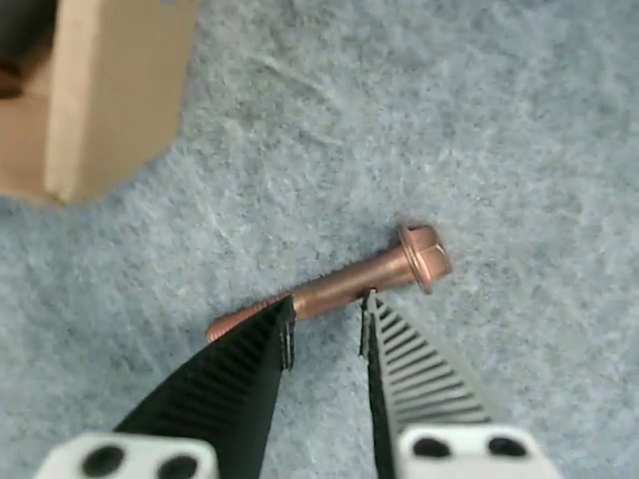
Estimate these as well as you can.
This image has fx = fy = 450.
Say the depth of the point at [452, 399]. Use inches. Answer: 3.4 inches
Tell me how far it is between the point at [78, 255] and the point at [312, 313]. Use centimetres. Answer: 7.2 centimetres
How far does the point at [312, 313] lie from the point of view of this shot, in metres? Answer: 0.138 metres
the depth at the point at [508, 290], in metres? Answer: 0.137 metres
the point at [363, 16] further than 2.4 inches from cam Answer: yes
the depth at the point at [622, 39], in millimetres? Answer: 109 millimetres
